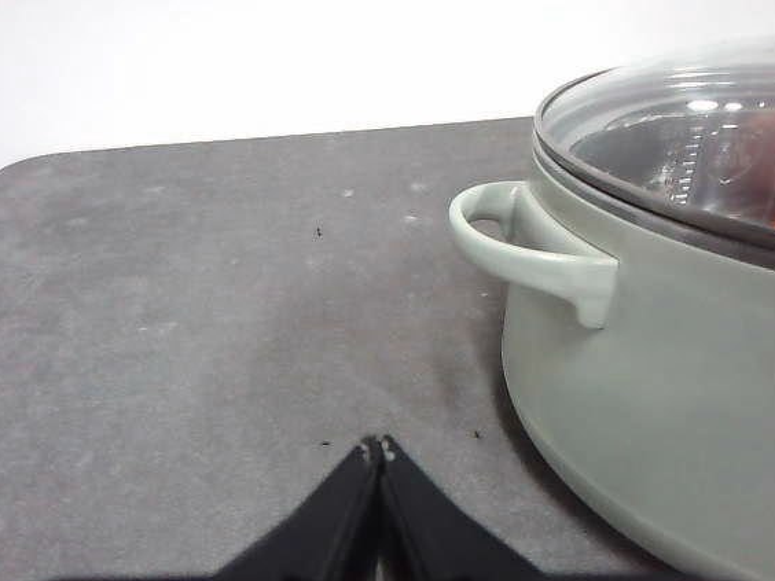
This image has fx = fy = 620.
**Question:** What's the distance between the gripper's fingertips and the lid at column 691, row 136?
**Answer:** about 27.4 centimetres

